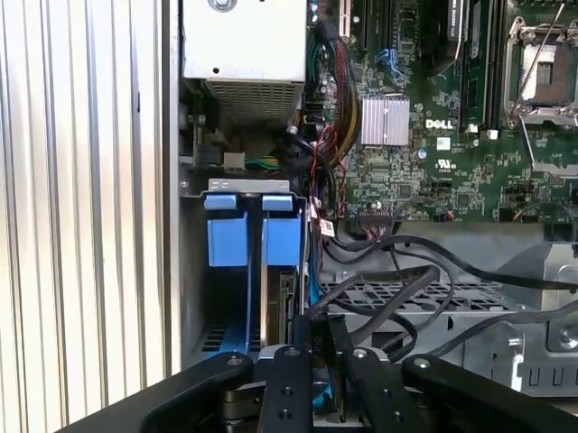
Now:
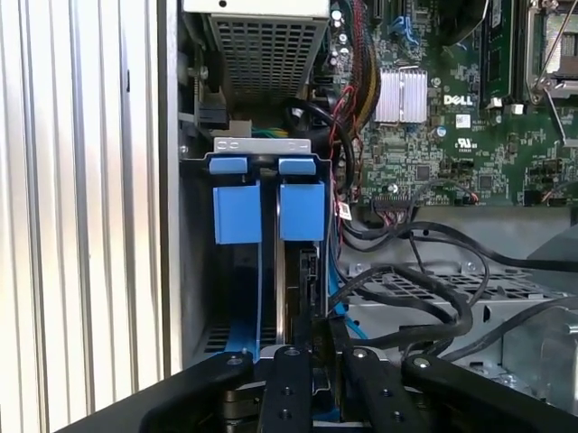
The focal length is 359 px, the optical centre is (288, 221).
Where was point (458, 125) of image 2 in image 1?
[438, 147]
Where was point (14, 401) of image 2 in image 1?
[39, 386]
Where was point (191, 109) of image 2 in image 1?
[191, 152]
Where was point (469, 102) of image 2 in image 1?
[449, 126]
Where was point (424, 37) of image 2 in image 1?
[408, 66]
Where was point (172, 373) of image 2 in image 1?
[173, 371]
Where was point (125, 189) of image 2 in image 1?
[135, 202]
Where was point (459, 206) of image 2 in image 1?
[437, 221]
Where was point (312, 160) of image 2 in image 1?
[290, 198]
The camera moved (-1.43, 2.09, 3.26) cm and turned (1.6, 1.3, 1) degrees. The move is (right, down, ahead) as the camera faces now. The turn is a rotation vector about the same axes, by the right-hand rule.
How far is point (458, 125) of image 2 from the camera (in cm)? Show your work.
Same point in image 1: (438, 147)
Lens distortion: small
With the camera's turn undone = (438, 147) rotated by (-1.6, -1.3, -1) degrees = (427, 156)
Parallax in x = 427 − 458 = -31 px
Pixels from centre = 427 − 288 = 139 px
Depth = (focal length × move right − pixels from centre × move ahead) / parallax = (359 × (-1.43) − 139 × 3.26) / (-31) = (-513.37 − 453.14) / (-31) = -966.51 / (-31) = 31.2 cm
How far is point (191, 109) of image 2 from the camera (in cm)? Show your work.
Same point in image 1: (191, 152)
Lens distortion: small
With the camera's turn undone = (191, 152) rotated by (-1.6, -1.3, -1) degrees = (182, 164)
Parallax in y = 164 − 109 = 55 px
Pixels from centre = 164 − 221 = -57 px
Depth = (focal length × move down − pixels from centre × move ahead) / parallax = (359 × 2.09 − (-57) × 3.26) / 55 = (750.31 − (-185.82)) / 55 = 936.13 / 55 = 17.0 cm
